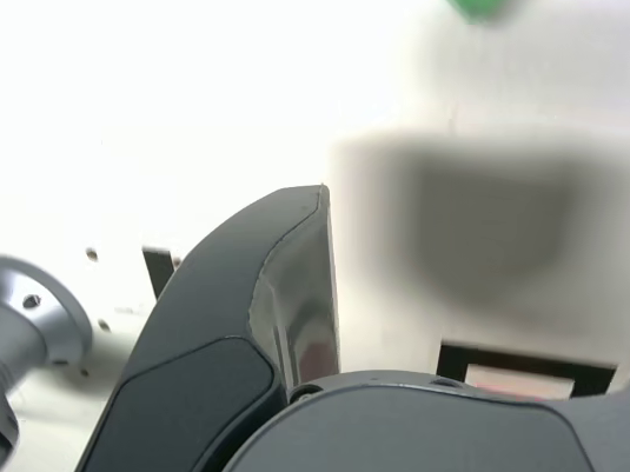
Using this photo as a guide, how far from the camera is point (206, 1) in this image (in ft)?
0.678

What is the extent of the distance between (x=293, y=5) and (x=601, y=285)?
202 mm

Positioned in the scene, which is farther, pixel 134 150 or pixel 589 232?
pixel 134 150

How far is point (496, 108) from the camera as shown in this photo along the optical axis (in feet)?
0.654

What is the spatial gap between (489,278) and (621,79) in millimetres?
111

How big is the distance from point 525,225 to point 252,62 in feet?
0.504

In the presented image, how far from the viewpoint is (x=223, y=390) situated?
0.225 feet

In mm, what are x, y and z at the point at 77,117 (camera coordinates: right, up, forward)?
(-132, 66, 256)

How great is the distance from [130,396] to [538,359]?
10.03 inches

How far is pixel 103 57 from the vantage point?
0.233 m

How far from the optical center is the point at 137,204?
27.8 cm

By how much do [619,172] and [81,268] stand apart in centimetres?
32.4

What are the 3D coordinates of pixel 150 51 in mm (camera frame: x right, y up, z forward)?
(-81, 91, 225)

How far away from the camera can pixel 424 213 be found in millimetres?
234

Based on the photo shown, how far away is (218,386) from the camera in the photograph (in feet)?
0.228

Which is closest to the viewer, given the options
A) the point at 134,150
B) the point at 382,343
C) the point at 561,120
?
the point at 561,120

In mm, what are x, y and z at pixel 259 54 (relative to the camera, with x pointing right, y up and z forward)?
(-26, 84, 213)

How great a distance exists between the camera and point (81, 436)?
44.4 centimetres

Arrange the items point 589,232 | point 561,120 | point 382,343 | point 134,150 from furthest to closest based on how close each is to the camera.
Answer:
point 382,343
point 134,150
point 589,232
point 561,120

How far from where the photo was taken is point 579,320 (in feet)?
0.799

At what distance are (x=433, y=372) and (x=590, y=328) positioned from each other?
94 mm

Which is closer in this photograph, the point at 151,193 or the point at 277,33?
the point at 277,33

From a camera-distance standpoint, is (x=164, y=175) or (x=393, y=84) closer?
(x=393, y=84)
